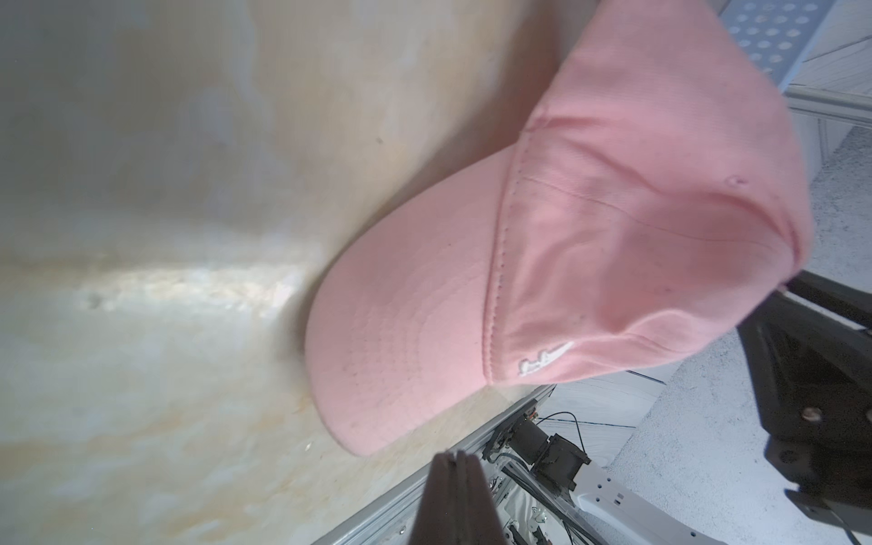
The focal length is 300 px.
Operator: To crop away whatever lies beyond the brim, on the side opposite the cap @ (588, 254), which edge of the image would you trim, right or left?
a. left
b. right
Robot: a
Operator: Is the list [the cap @ (588, 254), the brim] already sorted by image x from largest to smallest, with x growing rightward?
a. yes
b. no
Robot: a
